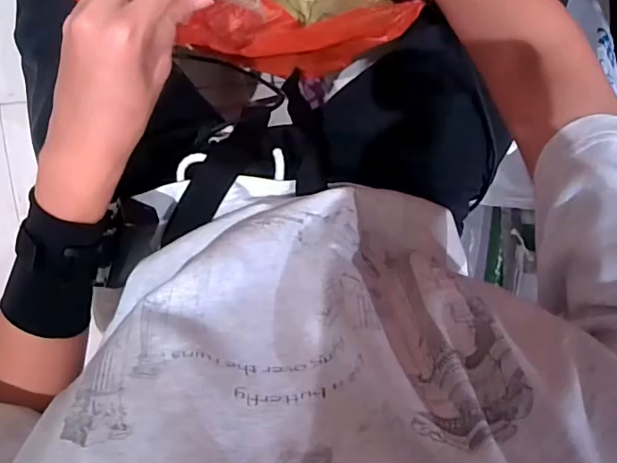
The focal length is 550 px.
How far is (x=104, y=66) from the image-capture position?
28.9 centimetres

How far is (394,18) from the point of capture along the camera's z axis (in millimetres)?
510

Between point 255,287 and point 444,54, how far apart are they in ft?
1.007

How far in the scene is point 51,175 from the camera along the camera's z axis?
327 mm

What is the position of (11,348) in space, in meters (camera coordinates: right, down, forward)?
(-0.214, 0.095, 0.359)

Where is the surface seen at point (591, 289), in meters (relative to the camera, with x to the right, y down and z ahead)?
(0.138, 0.033, 0.242)

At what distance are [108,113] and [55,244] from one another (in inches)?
3.80

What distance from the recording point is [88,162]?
321 millimetres

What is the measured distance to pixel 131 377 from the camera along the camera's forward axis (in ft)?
0.945

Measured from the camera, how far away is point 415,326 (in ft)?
1.024

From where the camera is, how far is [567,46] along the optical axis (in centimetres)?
31.6

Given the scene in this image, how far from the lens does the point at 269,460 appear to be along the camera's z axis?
0.260m

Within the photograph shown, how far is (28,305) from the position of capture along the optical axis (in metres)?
0.346

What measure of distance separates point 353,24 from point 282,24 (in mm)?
92

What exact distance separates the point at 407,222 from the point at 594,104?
18.4cm

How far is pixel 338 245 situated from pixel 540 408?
0.190 m

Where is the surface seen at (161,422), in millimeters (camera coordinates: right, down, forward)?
(-72, 101, 267)
